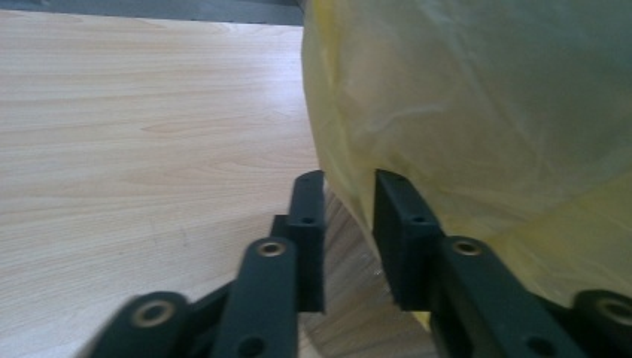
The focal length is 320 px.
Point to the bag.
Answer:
[485,112]

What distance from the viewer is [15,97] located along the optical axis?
27.9 cm

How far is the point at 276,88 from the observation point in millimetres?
404

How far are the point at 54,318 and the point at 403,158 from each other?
0.772 feet

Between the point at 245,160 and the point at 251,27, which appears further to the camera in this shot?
the point at 251,27

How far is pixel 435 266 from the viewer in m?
0.075

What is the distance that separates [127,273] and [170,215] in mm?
54

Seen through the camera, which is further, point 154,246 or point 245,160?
point 245,160

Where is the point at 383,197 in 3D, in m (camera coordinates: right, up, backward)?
(0.020, -0.005, -0.094)

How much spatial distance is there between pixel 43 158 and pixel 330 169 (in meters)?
0.258

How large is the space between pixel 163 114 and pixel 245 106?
8.7 centimetres

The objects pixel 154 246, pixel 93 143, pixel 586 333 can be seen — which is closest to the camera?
pixel 586 333

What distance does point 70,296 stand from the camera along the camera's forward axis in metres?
0.212

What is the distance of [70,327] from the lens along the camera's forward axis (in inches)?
7.97

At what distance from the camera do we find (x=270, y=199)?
12.13 inches

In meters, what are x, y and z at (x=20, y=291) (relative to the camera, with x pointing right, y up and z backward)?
(-0.188, -0.071, -0.204)

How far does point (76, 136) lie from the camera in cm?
27.7

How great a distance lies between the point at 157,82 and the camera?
0.345 m
